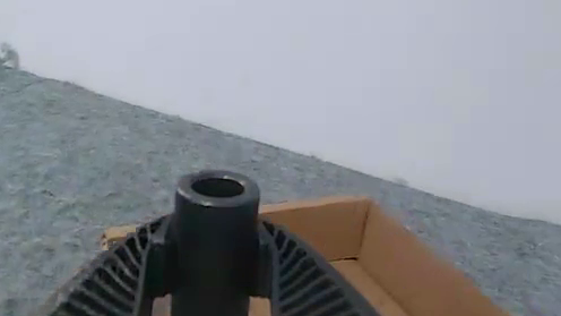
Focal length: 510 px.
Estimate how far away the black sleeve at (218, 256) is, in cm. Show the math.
True size ≈ 2.1 cm
Opposite edges: (164, 256), (258, 257)
Size in pixels = √((258 − 164)² + (257 − 256)²) = 94 px
Distance = focal length × true size ÷ size in pixels = 510 × 2.1 ÷ 94 = 11.4 cm
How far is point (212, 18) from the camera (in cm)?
38.4
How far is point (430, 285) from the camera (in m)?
0.24
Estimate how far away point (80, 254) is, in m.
0.26
